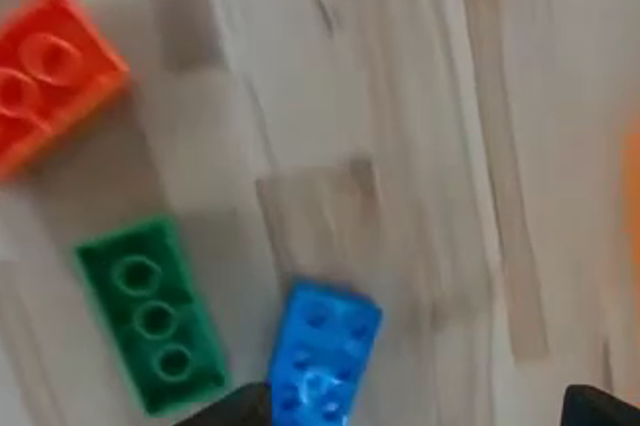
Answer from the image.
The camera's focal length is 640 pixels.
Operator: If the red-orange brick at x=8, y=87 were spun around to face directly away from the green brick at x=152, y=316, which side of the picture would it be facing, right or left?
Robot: left
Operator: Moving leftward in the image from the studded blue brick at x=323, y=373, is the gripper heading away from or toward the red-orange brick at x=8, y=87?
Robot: toward
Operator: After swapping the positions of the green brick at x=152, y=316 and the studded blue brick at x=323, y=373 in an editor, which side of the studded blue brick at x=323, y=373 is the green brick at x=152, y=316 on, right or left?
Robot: right
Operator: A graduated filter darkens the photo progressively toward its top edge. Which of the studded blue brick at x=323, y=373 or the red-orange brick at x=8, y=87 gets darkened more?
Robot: the red-orange brick
